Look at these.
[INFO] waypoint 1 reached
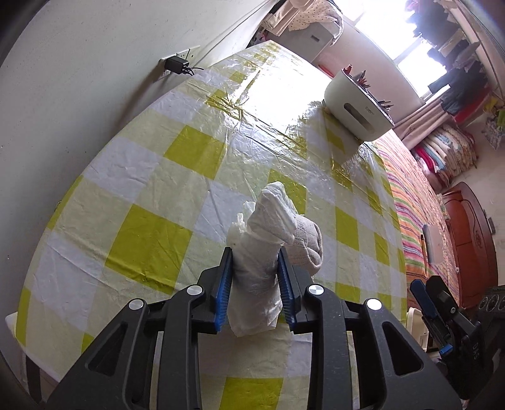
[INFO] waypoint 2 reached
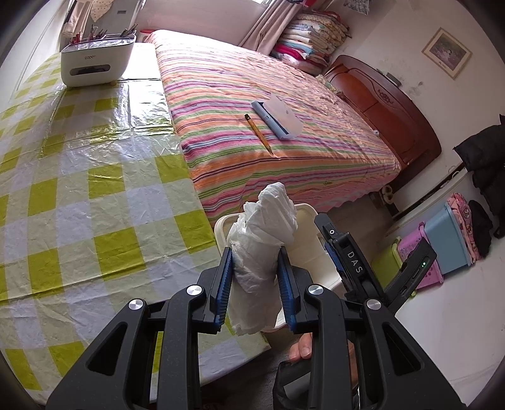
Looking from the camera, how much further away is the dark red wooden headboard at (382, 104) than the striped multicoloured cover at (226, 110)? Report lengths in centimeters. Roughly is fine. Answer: 113 centimeters
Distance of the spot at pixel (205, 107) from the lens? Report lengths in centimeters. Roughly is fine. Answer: 41 centimeters
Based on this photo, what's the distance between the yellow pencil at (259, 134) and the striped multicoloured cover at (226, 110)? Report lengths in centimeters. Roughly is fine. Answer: 11 centimeters
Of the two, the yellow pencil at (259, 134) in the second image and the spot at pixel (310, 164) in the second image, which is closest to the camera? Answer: the yellow pencil at (259, 134) in the second image
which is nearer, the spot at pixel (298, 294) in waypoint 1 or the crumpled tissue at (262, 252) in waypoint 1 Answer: the spot at pixel (298, 294) in waypoint 1
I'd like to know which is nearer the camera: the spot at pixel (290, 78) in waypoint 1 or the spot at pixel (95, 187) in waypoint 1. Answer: the spot at pixel (95, 187) in waypoint 1
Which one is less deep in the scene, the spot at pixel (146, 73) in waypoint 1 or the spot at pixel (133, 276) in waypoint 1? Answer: the spot at pixel (133, 276) in waypoint 1
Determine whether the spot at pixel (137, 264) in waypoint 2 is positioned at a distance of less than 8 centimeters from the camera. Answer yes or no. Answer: no
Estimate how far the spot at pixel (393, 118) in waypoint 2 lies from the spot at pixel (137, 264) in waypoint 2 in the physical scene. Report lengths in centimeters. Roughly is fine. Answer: 233 centimeters
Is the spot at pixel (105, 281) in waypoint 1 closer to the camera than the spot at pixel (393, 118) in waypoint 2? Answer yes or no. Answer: yes
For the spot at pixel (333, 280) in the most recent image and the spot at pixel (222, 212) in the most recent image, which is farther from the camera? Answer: the spot at pixel (222, 212) in the most recent image
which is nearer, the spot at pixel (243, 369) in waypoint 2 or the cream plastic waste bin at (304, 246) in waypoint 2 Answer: the spot at pixel (243, 369) in waypoint 2
